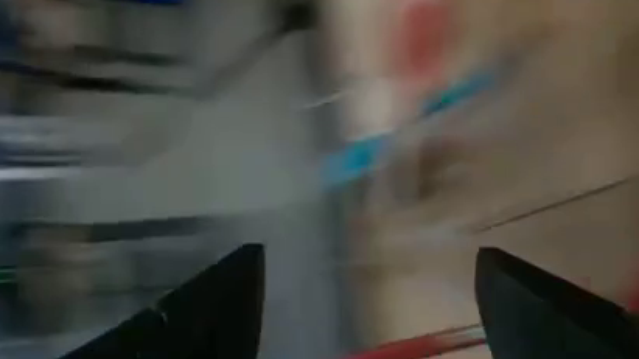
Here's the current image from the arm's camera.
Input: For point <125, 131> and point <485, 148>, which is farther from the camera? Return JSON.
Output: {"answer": "point <125, 131>"}
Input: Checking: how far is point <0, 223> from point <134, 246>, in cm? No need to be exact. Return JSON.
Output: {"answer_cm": 79}
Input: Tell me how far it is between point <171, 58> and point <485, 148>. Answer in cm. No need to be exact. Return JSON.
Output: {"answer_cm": 323}
